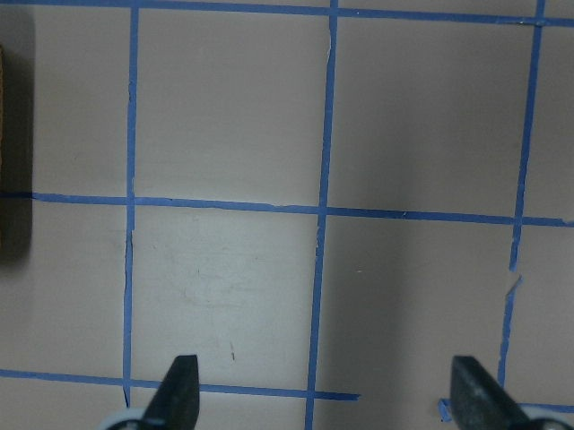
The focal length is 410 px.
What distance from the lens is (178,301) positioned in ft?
1.73

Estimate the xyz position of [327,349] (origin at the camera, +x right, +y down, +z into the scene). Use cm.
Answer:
(4.7, 17.3, 52.9)

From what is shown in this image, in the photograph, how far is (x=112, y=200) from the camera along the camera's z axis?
20.42 inches

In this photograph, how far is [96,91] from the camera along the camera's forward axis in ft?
1.66

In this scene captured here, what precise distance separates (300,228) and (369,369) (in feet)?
0.66

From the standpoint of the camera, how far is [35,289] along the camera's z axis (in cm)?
53.0

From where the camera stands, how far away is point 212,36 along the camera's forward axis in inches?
19.61

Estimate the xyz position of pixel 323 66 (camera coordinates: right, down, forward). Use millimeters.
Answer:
(39, -178, 498)

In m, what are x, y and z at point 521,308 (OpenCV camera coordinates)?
(0.289, 0.119, 0.519)

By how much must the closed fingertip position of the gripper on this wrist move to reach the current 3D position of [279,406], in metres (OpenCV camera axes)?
(-0.027, 0.191, 0.377)

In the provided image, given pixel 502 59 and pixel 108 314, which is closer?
pixel 502 59

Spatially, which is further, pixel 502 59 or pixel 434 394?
pixel 434 394

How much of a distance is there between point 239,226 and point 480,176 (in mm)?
301

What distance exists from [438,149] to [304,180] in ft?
0.55

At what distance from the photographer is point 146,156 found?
51.3 cm

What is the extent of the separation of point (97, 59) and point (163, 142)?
0.13 m

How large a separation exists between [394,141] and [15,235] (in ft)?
1.60

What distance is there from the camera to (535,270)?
0.52 metres

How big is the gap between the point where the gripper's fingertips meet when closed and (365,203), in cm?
36.7

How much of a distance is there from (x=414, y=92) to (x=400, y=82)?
21 mm

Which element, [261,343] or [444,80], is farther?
[261,343]

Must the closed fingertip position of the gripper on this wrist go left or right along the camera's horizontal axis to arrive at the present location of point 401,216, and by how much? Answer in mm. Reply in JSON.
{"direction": "right", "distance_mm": 124}

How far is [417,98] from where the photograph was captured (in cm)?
49.9

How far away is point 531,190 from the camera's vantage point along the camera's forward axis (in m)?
0.51

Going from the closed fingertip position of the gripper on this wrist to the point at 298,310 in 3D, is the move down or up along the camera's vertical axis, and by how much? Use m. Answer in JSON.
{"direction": "down", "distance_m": 0.063}
